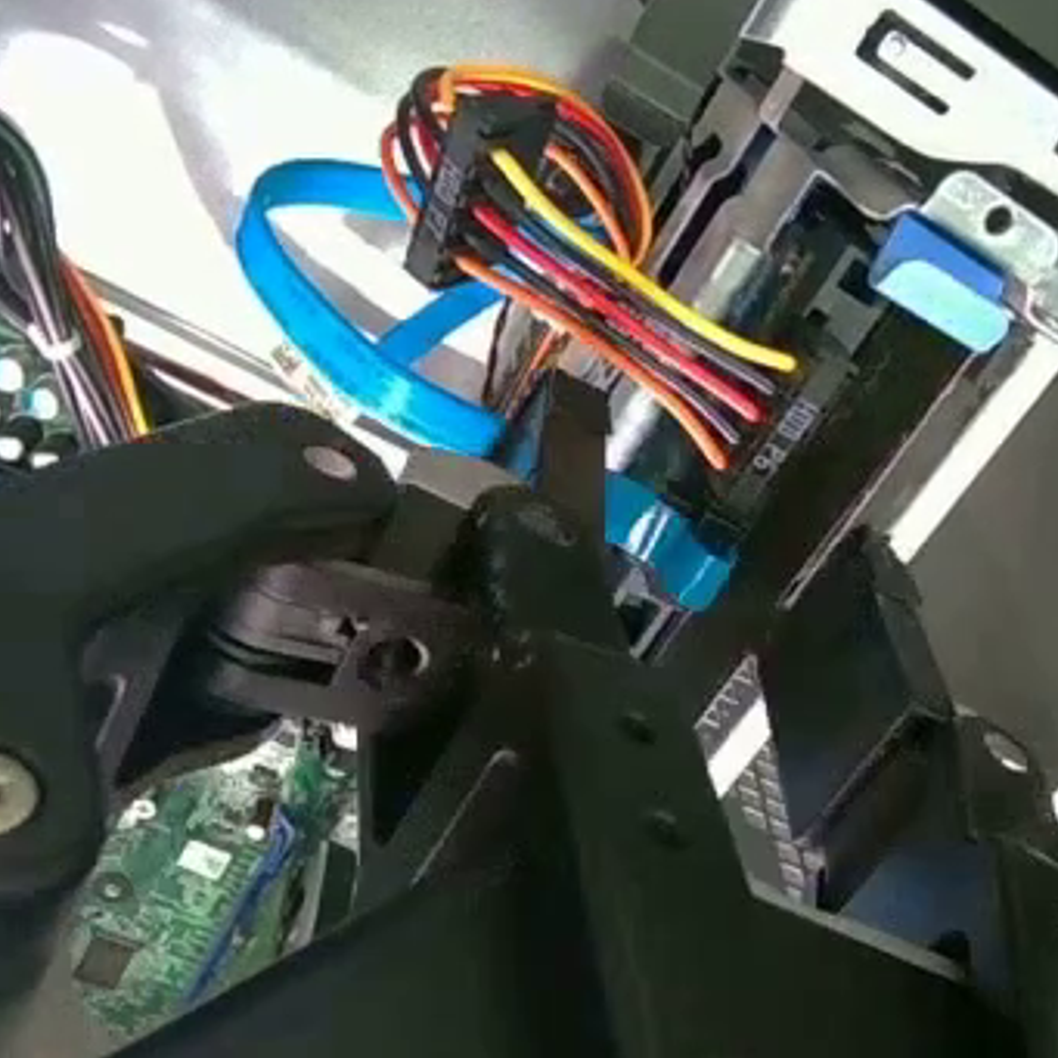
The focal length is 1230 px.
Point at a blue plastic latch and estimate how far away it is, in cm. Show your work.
Pixel: (929, 274)
Endpoints: (885, 245), (1008, 328)
Size in the image = sqrt((1008 - 885)^2 + (328 - 245)^2) = 148 px
Real size: about 1.7 cm
Distance from the camera = focal length * real size / size in the image = 1230 * 1.7 / 148 = 14.1 cm
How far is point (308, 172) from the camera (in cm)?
17.1
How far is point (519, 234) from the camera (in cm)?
14.8
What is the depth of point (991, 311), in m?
0.143
